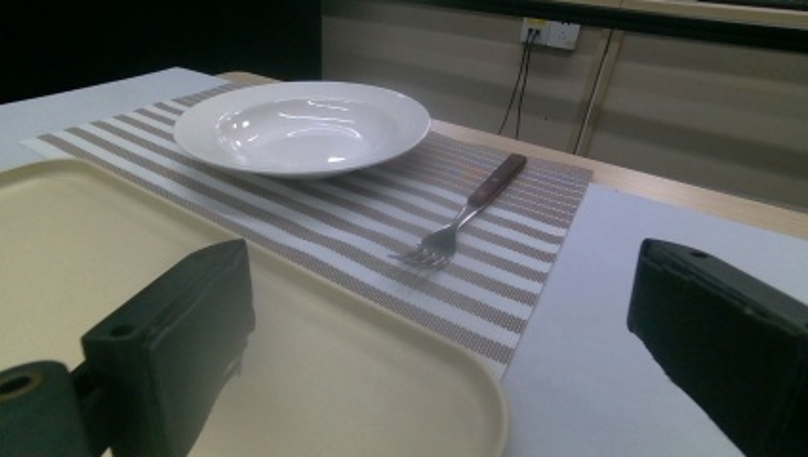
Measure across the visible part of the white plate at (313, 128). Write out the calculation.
Real span ≈ 20.2 cm
Edges: (174, 129), (427, 129)
Apparent span = 427 - 174 = 253 px
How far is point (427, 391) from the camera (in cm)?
17.8
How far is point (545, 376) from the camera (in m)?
0.19
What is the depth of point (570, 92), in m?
1.34
